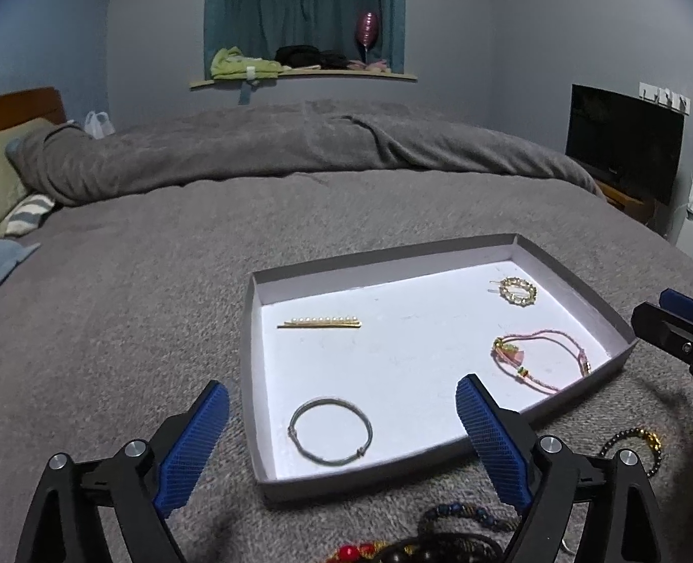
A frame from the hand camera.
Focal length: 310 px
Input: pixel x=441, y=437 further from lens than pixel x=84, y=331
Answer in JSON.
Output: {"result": false}
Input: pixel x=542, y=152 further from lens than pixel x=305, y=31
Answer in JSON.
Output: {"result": false}
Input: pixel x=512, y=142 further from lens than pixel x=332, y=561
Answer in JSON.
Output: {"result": true}
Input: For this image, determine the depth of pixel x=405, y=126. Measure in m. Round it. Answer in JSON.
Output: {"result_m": 0.71}
